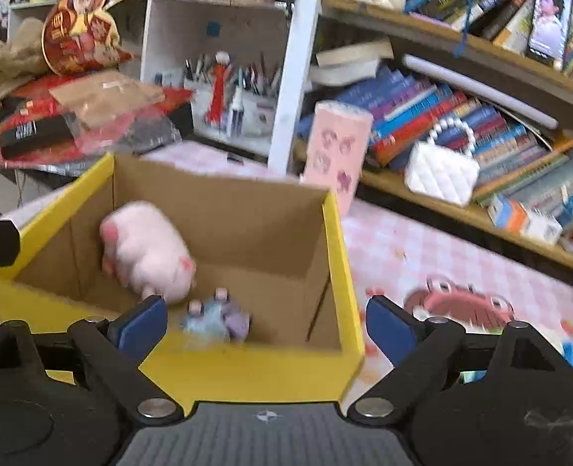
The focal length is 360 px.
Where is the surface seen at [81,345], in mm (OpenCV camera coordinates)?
(-47, 27, 74)

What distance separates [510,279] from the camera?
1.704ft

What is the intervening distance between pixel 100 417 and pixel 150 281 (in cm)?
28.8

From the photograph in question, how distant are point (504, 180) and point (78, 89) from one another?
914mm

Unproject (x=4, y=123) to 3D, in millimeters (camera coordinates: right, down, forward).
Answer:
(-602, -228, 597)

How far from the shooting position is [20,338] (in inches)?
2.68

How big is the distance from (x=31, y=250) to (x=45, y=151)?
0.412 meters

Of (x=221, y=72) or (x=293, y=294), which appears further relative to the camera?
(x=221, y=72)

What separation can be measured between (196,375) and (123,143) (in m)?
0.479

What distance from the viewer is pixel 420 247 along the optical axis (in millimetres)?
552

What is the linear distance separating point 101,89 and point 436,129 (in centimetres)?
67.5

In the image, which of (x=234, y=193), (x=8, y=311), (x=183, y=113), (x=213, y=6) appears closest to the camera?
(x=8, y=311)

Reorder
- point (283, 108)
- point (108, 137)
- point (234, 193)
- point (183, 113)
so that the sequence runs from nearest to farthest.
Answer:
point (234, 193), point (108, 137), point (283, 108), point (183, 113)

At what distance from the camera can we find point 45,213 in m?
0.242

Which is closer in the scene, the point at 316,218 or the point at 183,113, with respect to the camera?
the point at 316,218

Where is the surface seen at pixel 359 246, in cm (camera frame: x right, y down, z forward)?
(10.4, 2.0, 51.8)

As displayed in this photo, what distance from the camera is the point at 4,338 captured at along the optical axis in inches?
2.66

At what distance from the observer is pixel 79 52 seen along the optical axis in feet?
2.398

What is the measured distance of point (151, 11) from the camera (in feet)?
2.361

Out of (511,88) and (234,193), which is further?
(511,88)

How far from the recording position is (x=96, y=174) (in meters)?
0.319

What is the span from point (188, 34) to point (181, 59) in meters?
0.074

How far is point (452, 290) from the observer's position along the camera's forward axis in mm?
468
